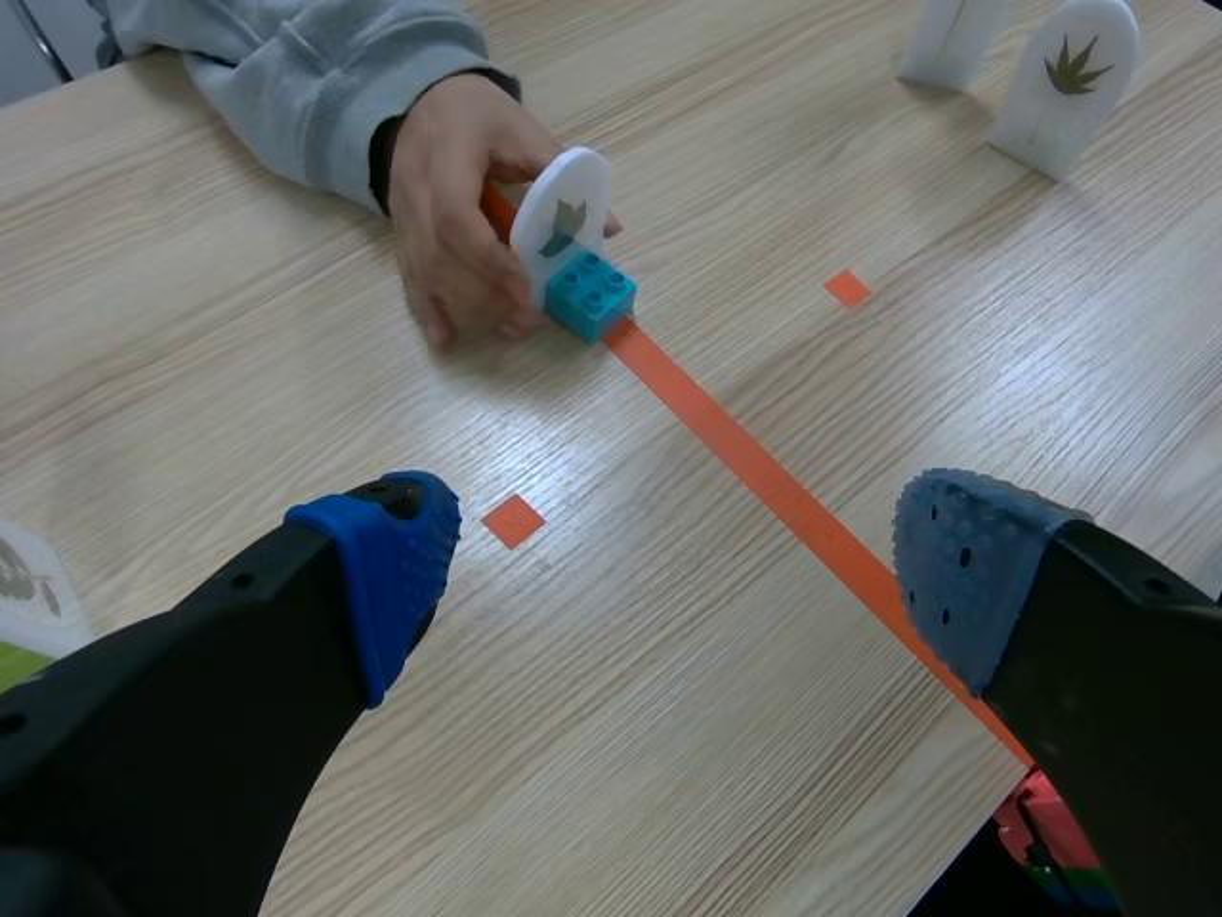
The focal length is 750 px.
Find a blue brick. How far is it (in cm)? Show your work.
Pixel: (592, 295)
Endpoints: (558, 272), (619, 319)
Apparent size = √((619 − 558)² + (319 − 272)²) = 77 px
True size ≈ 3.6 cm
Depth = focal length × true size / apparent size = 750 × 3.6 / 77 = 35.1 cm
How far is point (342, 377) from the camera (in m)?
0.351
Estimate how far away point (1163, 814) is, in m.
0.076
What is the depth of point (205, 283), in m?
0.372
